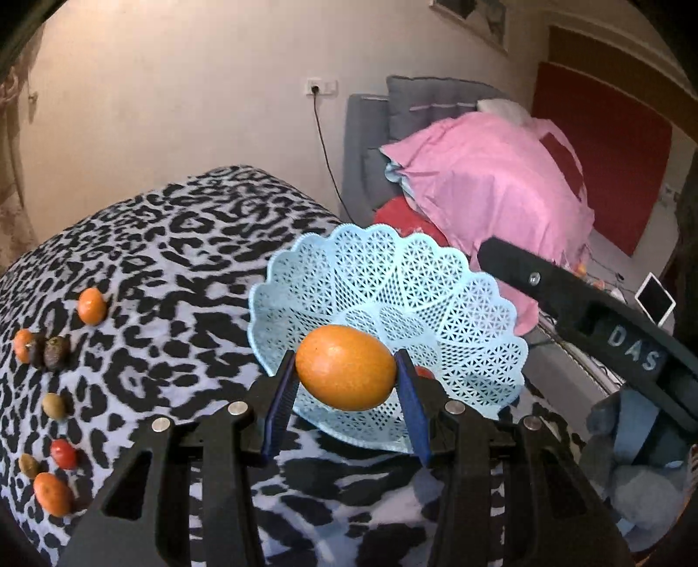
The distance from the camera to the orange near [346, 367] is 98 millimetres.
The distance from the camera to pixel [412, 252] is 279 millimetres.
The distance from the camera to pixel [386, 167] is 1200 millimetres.
